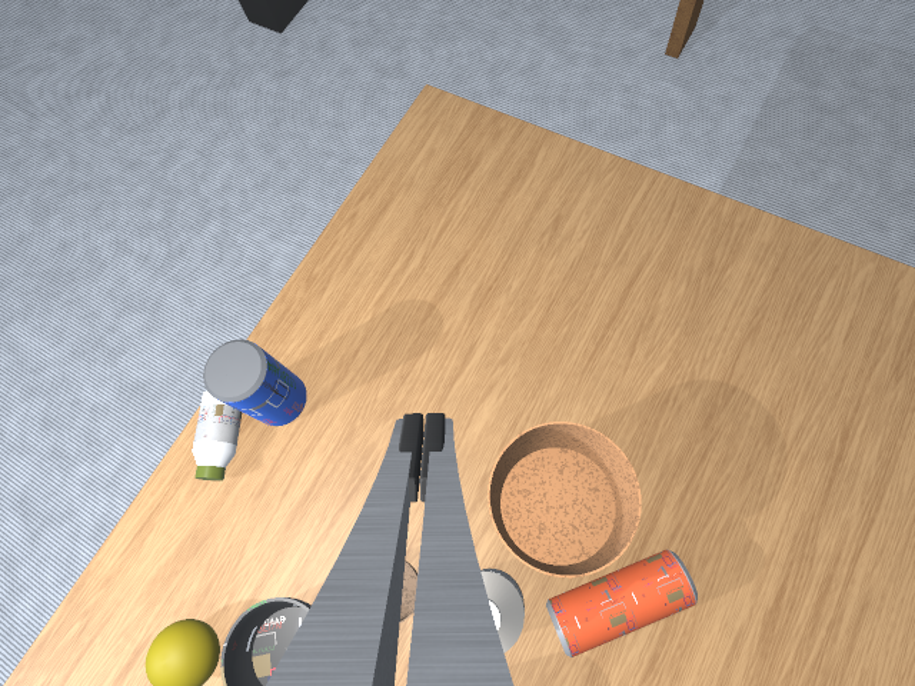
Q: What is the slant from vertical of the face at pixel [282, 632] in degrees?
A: 90
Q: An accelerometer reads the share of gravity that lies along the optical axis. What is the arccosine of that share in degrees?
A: 21
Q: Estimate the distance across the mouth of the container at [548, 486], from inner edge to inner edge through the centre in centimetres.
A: 13
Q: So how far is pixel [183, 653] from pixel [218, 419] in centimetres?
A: 23
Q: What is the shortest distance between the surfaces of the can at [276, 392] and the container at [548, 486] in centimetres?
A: 24
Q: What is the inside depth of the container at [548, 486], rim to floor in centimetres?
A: 10
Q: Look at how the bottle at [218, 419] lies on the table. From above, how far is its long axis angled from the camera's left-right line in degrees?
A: 88
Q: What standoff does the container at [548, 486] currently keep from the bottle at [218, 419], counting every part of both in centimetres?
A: 30
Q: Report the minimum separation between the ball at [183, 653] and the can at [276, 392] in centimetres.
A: 21
